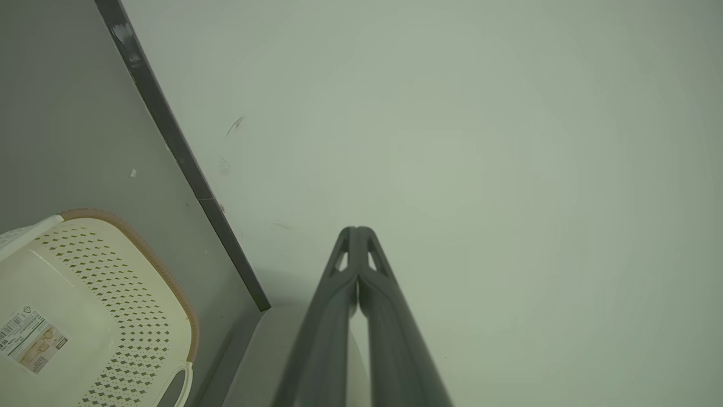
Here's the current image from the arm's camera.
Operator: From this vantage point, how far off is the spot at x=579, y=44, in millimeters?
Robot: Estimated at 425 mm.
Operator: From where the camera sits, does the spot at x=214, y=315 lie nearer than the spot at x=85, y=37?
Robot: no
Operator: Let me know the depth of the spot at x=497, y=294. Answer in millimeters.
Robot: About 767 mm.
Operator: Which is the closer of the two, the spot at x=191, y=351 or the spot at x=275, y=337?
Robot: The spot at x=191, y=351 is nearer the lens.
Operator: So is the spot at x=258, y=379 further from the camera than 300 mm, would you say?
Robot: yes
Operator: I'd like to know the distance between the spot at x=85, y=37 and the spot at x=497, y=294. Answer in millimeters.
Robot: 1084 mm
